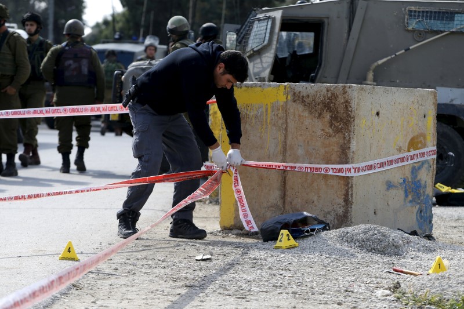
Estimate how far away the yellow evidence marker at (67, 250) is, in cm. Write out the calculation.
Opposite edges: (58, 258), (78, 258)
True span parallel to the image plane ≈ 13.2 cm
Apparent span = 78 - 58 = 20 px
Focal length ≈ 1520 px
Distance = focal length * true span / apparent span = 1520 * 13.2 / 20 = 1003.2 cm
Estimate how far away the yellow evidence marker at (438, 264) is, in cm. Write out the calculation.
Opposite edges: (430, 268), (449, 268)
True span parallel to the image plane ≈ 11.3 cm
Apparent span = 449 - 430 = 19 px
Distance = focal length * true span / apparent span = 1520 * 11.3 / 19 = 904.0 cm
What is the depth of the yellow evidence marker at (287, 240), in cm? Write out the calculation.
Opposite edges: (274, 245), (298, 245)
True span parallel to the image plane ≈ 16.9 cm
Apparent span = 298 - 274 = 24 px
Distance = focal length * true span / apparent span = 1520 * 16.9 / 24 = 1070.3 cm
